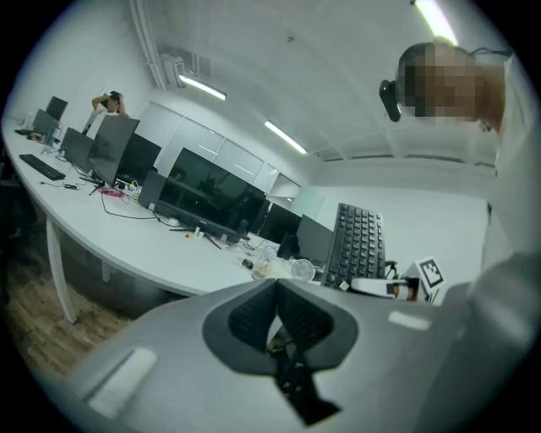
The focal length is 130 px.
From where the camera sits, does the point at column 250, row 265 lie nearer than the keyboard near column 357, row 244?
No
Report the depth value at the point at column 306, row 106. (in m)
Around 2.372 m.
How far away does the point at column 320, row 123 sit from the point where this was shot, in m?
2.663 m from the camera.
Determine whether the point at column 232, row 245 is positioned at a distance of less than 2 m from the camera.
Yes
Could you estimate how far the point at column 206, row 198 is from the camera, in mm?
742 mm.
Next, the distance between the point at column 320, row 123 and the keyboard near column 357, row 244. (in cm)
approx 352.5 cm
